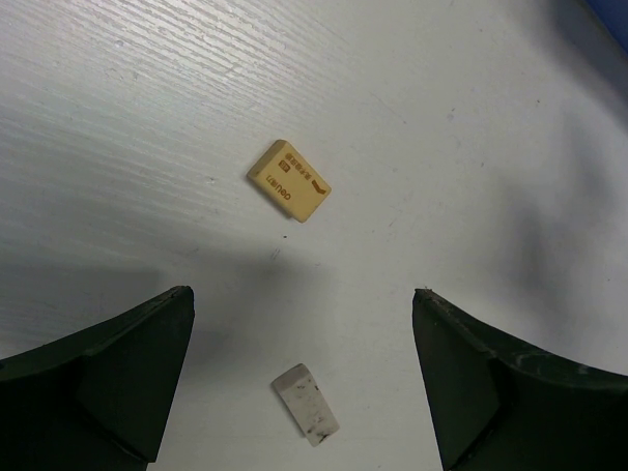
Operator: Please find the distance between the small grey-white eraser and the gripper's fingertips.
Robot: 96 mm.
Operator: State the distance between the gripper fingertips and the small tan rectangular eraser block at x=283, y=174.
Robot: About 59 mm.
